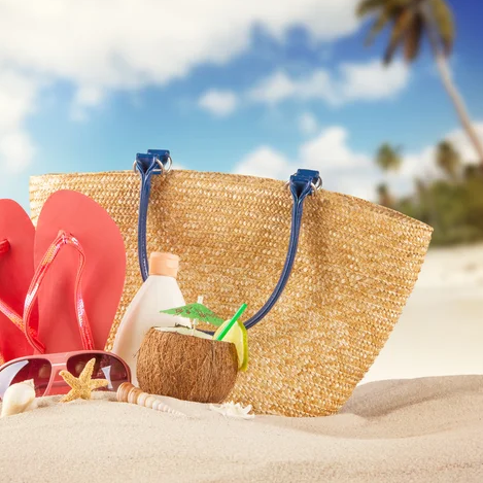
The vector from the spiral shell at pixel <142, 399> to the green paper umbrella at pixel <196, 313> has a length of 12 cm.
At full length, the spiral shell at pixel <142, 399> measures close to 7 cm.
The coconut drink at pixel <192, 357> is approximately 11 cm in width.
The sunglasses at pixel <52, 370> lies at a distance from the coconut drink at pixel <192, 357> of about 15 cm.
